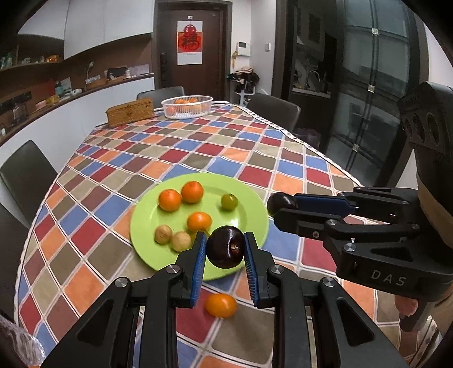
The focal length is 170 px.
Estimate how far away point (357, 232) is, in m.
0.077
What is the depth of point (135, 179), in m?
0.369
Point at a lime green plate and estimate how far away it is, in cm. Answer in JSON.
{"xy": [249, 216], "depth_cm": 27.6}
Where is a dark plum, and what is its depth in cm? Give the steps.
Pixel: (225, 245)
Edges: (221, 268), (229, 225)
Size in the image = √((229 − 221)² + (268 − 225)²) = 44 px
Real size ≈ 2.9 cm
Distance = focal length × real size ÷ size in the image = 170 × 2.9 ÷ 44 = 11.2 cm
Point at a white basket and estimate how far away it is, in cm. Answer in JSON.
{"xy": [197, 109], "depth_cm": 73.9}
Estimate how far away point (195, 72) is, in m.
1.896
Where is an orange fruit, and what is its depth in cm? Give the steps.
Pixel: (169, 198)
Edges: (158, 200), (181, 200)
Size in the image = 181 − 158 = 23 px
Real size ≈ 3.9 cm
Distance = focal length × real size ÷ size in the image = 170 × 3.9 ÷ 23 = 28.8 cm
